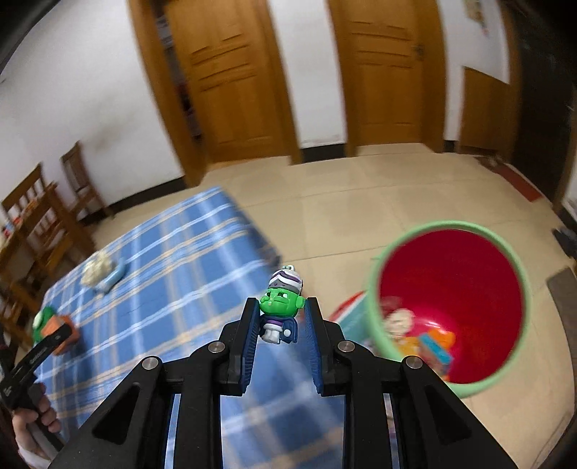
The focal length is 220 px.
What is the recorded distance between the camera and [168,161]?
156.6cm

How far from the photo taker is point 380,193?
1227mm

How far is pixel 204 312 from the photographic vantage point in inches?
8.82

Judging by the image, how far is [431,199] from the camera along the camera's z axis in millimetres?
1114

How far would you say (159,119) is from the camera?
1296 mm

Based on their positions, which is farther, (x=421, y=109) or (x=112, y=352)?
(x=421, y=109)

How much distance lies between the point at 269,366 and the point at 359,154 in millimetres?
1807

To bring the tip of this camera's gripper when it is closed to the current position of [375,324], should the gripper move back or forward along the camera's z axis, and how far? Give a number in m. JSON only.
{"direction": "forward", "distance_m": 0.074}

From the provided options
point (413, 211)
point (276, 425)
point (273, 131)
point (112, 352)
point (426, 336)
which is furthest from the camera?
point (273, 131)

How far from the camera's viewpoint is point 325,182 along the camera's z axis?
4.585 feet

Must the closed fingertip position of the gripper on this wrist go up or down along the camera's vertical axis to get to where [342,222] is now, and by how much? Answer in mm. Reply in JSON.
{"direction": "up", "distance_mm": 162}

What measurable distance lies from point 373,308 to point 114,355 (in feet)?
1.043

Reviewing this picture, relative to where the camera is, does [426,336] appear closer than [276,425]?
No

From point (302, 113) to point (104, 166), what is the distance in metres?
1.797

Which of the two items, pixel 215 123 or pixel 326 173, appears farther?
pixel 215 123

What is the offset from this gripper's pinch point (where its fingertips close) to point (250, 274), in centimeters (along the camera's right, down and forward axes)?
(-3.9, -0.6, 12.1)

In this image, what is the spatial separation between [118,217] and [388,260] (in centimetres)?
234.3

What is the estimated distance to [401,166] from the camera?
4.667 feet

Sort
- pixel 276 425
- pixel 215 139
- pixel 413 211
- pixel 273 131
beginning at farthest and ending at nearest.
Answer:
pixel 215 139, pixel 273 131, pixel 413 211, pixel 276 425

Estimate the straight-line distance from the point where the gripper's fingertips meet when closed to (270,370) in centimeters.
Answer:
8.1

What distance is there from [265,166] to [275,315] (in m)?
1.755

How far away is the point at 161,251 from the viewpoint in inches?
12.51

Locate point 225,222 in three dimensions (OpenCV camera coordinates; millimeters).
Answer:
(-90, -38, 334)

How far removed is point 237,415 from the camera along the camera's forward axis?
0.144m

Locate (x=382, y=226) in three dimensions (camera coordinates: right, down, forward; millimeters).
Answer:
(495, -105, 1037)

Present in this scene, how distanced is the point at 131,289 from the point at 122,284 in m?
0.033

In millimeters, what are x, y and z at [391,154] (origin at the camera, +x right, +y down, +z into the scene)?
(888, -757, 1570)
